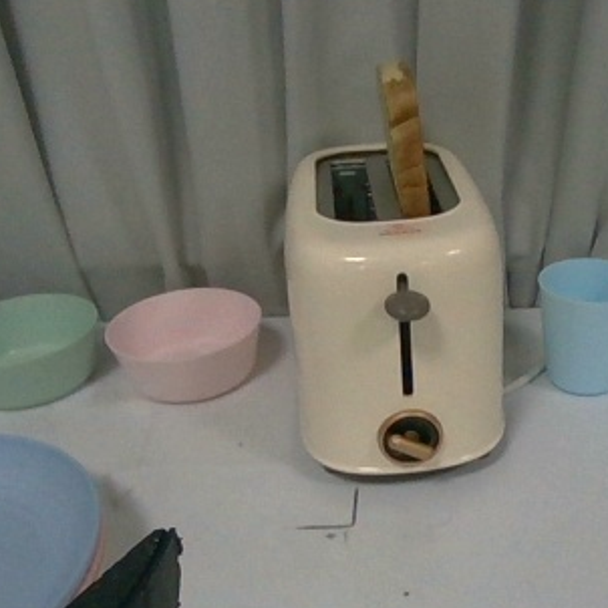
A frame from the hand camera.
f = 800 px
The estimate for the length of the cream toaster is 19 cm.
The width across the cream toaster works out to 12 cm.
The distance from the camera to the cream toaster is 44 cm.
